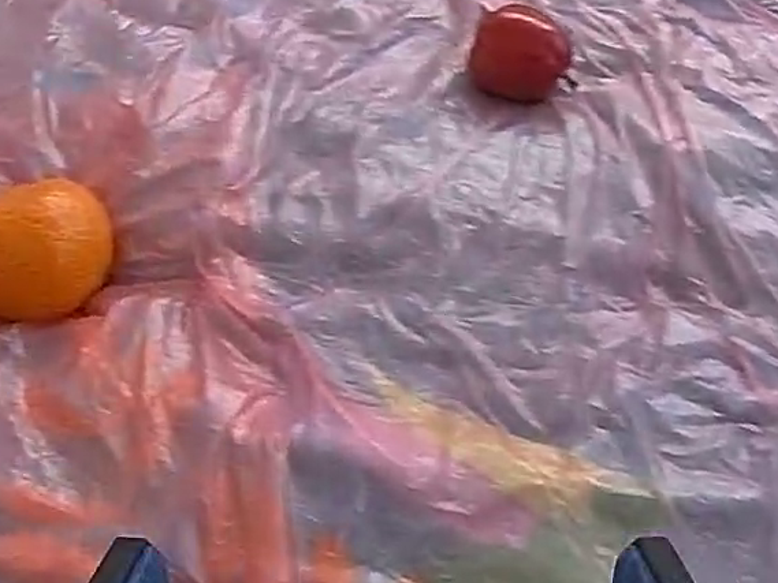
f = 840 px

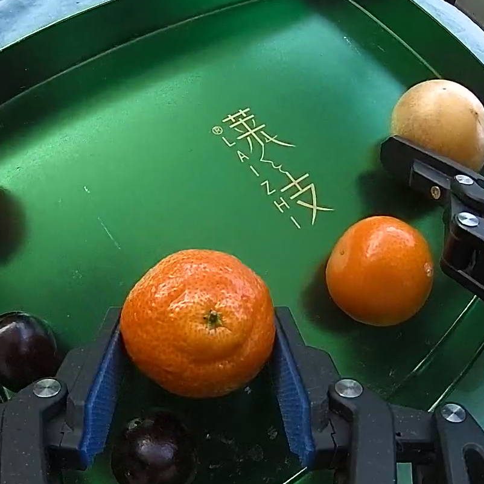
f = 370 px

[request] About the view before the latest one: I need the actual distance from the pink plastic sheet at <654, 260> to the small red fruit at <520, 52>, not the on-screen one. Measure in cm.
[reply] Straight line: 8.6 cm.
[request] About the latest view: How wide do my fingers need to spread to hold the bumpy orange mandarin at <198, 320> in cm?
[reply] I'd put it at 4.1 cm.
